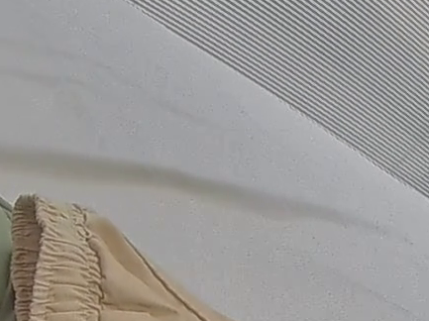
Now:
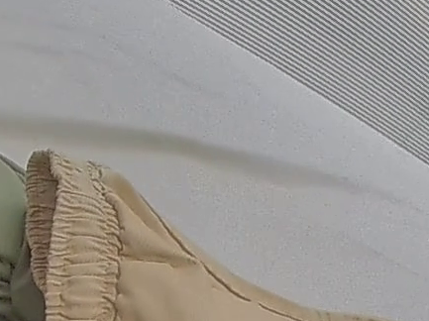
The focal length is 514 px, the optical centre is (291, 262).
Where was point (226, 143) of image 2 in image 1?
[216, 175]
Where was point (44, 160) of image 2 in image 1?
[29, 204]
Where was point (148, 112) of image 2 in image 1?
[139, 143]
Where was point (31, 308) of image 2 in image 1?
out of view
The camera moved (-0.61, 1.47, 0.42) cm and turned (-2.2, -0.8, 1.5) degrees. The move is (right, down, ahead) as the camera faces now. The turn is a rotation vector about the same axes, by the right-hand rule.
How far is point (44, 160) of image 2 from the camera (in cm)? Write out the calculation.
Same point in image 1: (29, 204)
Lens distortion: too large to triangulate
Estimated depth ≈ 22.2 cm
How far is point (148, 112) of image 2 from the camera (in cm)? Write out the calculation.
Same point in image 1: (139, 143)
Lens distortion: too large to triangulate
Estimated depth ≈ 48.8 cm
